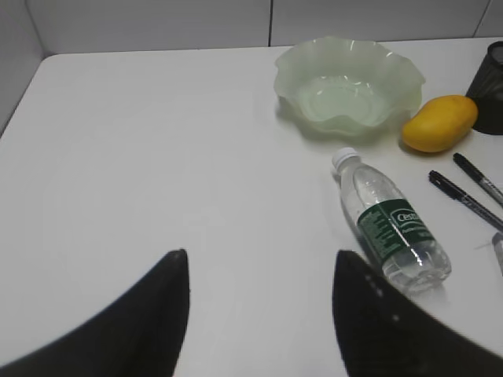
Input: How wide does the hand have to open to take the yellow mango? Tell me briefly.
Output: Looks like 6.0 cm.
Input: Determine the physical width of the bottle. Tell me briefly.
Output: Close to 5.6 cm.
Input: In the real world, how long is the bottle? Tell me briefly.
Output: 18.0 cm end to end.
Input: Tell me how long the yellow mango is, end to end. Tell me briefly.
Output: About 9.9 cm, I think.
